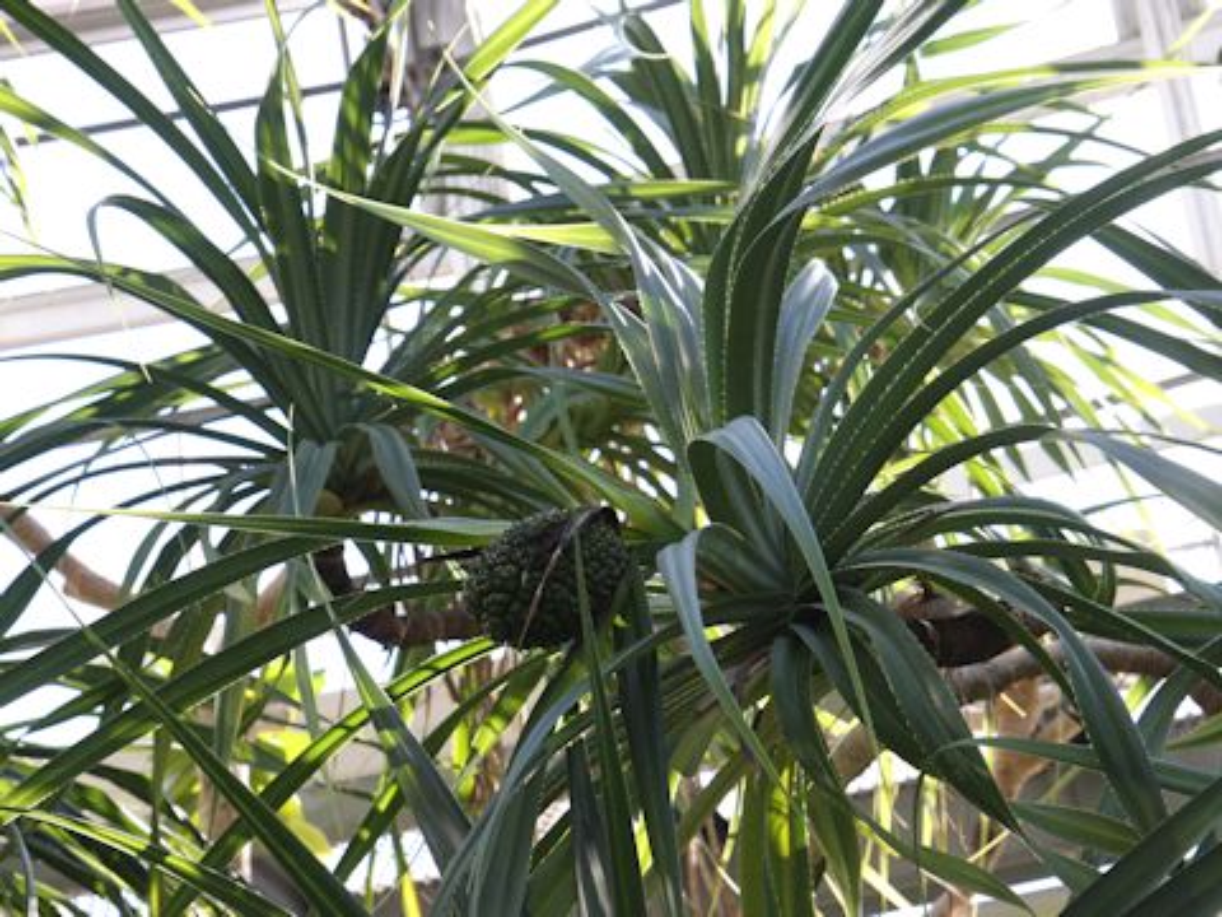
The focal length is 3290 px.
foreground pick, the surface at x=283, y=220 vs the green fruit - the green fruit
est. distance the green fruit at pixel x=546, y=576 to the surface at x=854, y=531 - 44 cm
the surface at x=347, y=421 depth value - 491 cm
the surface at x=747, y=528 distance to camera - 396 cm
